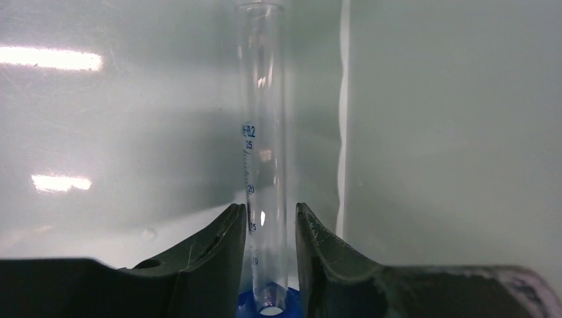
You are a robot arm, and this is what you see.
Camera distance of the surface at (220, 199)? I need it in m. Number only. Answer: 0.150
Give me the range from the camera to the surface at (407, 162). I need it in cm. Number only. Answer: 20.1
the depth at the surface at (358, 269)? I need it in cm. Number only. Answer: 6.8
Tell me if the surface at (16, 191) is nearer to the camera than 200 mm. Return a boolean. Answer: true
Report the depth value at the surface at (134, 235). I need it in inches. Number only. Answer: 5.5
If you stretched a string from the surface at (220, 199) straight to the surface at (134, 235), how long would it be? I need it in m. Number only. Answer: 0.045
